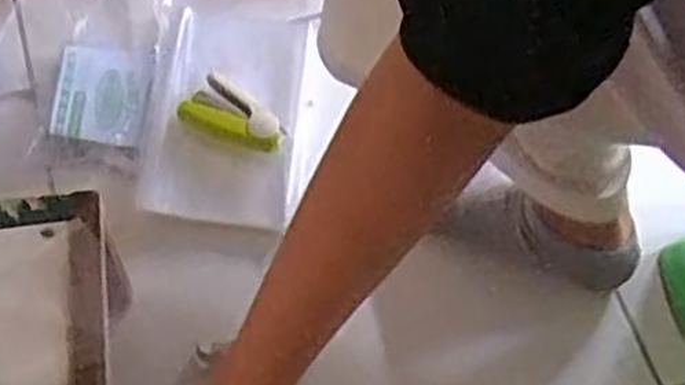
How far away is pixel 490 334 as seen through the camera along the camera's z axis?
69.0 cm

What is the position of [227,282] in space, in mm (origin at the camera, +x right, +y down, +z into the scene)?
(-88, 69, 686)

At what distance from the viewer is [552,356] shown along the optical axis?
68.4 cm

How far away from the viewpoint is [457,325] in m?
0.689

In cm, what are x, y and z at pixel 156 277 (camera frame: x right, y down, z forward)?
(-14.3, 6.5, 68.1)

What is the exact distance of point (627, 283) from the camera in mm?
706

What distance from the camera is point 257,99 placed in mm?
747

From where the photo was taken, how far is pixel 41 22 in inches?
30.87

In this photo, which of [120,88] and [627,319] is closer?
[627,319]

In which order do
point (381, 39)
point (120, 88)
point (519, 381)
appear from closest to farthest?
point (381, 39) → point (519, 381) → point (120, 88)

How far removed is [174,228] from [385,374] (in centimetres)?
19.8

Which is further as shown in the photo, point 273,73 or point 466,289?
point 273,73

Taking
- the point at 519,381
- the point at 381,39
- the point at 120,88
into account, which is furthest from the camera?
the point at 120,88

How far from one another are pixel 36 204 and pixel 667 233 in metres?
0.477

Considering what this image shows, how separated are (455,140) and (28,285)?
263 mm

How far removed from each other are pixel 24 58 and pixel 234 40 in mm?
184

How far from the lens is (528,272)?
0.700 meters

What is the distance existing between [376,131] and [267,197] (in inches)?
12.93

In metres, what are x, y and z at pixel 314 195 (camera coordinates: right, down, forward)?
(-0.013, 0.002, 0.419)

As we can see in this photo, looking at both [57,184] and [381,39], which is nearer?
[381,39]

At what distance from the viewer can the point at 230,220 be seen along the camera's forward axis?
711mm

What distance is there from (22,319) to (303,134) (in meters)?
0.308

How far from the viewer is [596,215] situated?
2.045 feet
